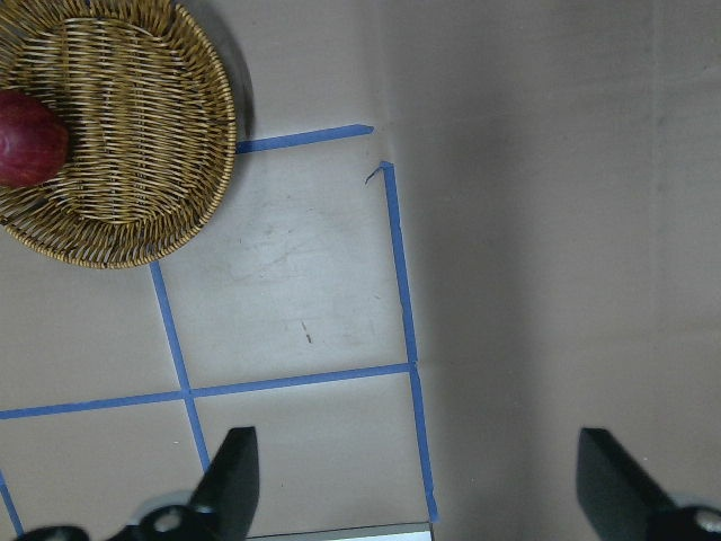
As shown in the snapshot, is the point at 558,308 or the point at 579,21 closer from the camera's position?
the point at 579,21

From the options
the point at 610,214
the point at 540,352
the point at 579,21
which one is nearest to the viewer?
the point at 579,21

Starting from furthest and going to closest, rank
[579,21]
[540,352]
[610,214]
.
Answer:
1. [540,352]
2. [610,214]
3. [579,21]

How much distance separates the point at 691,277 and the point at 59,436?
66.1 cm

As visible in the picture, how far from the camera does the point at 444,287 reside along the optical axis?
0.50 metres

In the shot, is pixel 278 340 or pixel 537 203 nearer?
pixel 537 203

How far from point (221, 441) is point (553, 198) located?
41.4cm

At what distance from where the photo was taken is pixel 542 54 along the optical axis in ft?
1.47

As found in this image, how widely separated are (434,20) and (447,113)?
7.7cm

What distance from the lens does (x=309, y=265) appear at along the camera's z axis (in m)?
0.50

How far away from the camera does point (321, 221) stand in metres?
0.49

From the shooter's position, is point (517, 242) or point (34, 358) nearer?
point (517, 242)

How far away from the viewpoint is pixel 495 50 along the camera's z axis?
0.45 meters

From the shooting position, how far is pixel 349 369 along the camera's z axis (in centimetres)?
52.6

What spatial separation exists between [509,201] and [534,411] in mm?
219

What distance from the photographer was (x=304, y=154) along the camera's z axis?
47.3 cm

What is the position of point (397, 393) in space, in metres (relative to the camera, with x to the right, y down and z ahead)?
(0.032, 0.127, 0.532)

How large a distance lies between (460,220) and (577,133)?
0.13 metres

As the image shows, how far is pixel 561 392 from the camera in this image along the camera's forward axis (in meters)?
0.53

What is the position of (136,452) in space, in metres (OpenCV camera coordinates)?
(-0.244, 0.195, 0.555)

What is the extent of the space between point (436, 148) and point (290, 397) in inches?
11.29

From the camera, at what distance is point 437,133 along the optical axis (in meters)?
0.47

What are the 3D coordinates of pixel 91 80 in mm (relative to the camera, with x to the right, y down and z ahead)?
(-237, -164, 450)
